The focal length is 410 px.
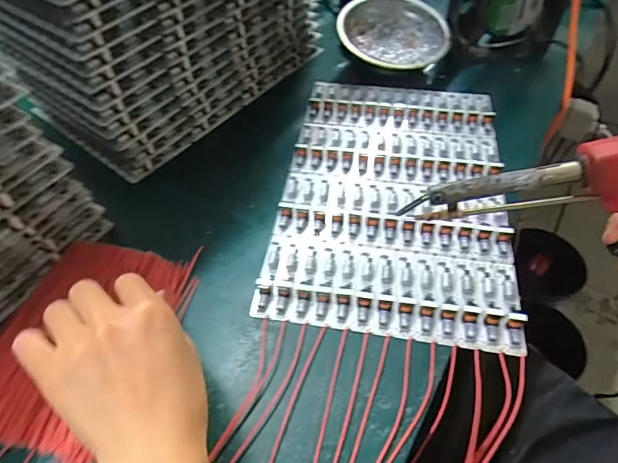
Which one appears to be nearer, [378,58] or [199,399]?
[199,399]

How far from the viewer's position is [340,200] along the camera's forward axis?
0.36 meters

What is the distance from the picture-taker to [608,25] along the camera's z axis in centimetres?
51.8

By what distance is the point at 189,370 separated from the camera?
0.719 ft

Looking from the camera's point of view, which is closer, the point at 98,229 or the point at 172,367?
the point at 172,367

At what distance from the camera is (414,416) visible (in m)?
0.26

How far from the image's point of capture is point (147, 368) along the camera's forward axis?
0.679 ft

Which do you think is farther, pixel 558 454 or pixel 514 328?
pixel 558 454

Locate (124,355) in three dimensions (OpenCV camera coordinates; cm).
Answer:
(-9.4, 6.3, 20.7)

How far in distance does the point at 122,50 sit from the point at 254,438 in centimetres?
31.4

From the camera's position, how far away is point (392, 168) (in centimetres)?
37.8

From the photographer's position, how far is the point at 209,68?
419 mm

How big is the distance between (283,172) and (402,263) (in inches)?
5.76

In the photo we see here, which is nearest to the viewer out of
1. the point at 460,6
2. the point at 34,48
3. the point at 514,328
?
the point at 514,328

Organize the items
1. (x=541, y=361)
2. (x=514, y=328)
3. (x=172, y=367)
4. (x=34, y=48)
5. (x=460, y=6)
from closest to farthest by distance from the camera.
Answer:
(x=172, y=367)
(x=514, y=328)
(x=34, y=48)
(x=460, y=6)
(x=541, y=361)

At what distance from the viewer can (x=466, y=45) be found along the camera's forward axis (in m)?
0.44

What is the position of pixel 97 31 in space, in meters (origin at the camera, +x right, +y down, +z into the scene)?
(-0.161, -0.153, 0.312)

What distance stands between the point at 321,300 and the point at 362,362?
0.05m

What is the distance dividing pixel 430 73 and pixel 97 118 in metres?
0.34

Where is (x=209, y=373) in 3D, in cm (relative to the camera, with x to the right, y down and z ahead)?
(-6.8, 9.7, 28.0)

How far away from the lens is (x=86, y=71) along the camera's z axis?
12.77 inches

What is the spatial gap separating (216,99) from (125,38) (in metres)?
0.12

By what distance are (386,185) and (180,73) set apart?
0.22 meters
